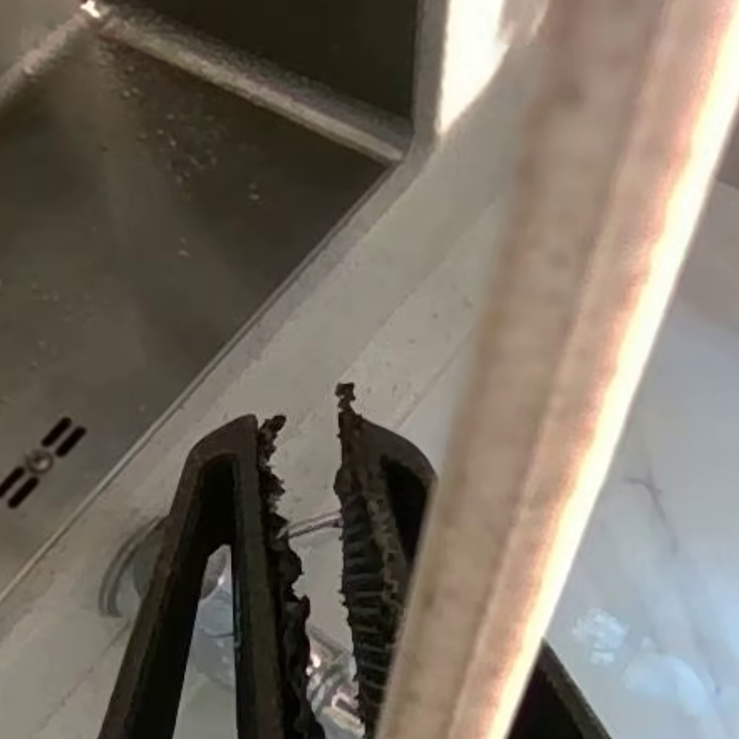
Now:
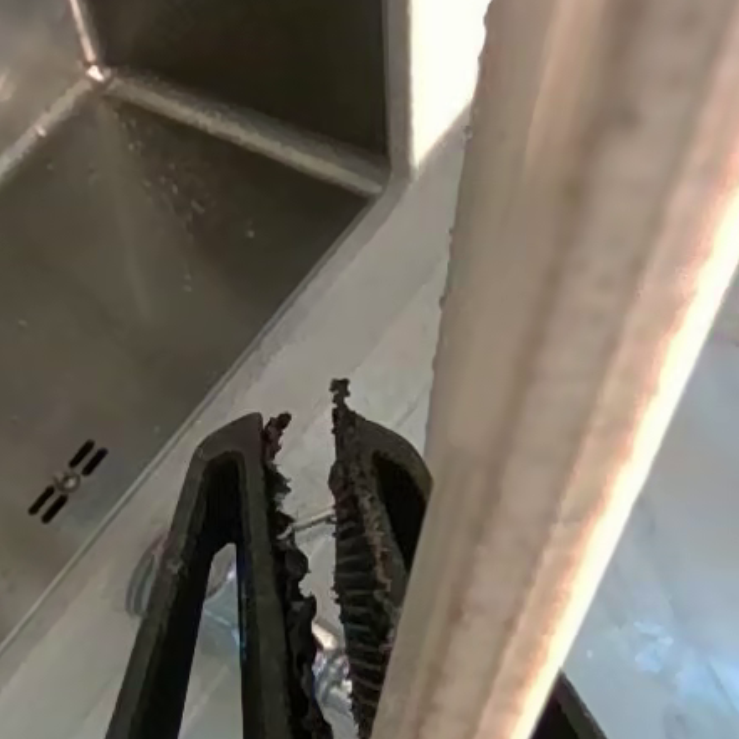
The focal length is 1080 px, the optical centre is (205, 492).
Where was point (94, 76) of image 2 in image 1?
[90, 12]
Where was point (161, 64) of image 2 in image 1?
[166, 3]
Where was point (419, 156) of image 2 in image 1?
[447, 122]
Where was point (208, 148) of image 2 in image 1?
[212, 100]
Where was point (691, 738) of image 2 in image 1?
out of view
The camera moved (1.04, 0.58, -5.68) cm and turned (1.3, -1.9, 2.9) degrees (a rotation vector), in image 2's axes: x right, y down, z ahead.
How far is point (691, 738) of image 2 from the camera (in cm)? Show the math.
Match in image 1: out of view, so can't triangulate
Depth: about 54.5 cm
